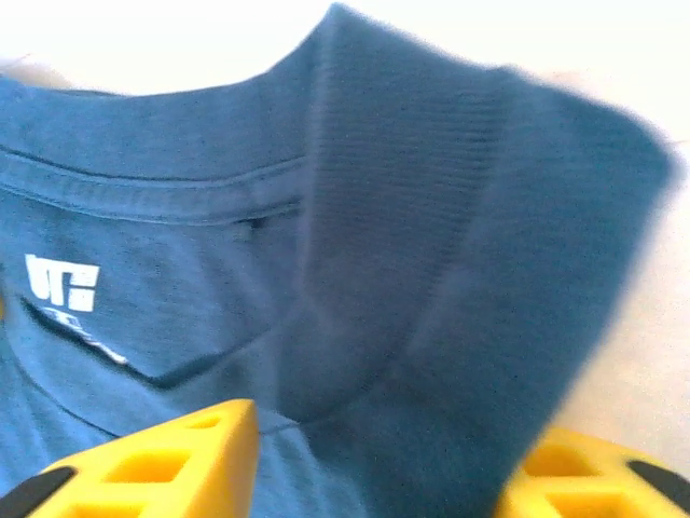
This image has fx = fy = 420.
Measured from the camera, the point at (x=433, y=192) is 2.9 inches away.
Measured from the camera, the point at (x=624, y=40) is 2.5 inches away.
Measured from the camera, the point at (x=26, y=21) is 5.0 inches away.
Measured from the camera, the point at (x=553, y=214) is 2.5 inches away.
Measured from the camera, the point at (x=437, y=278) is 3.0 inches away.
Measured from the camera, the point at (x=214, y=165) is 3.5 inches away.
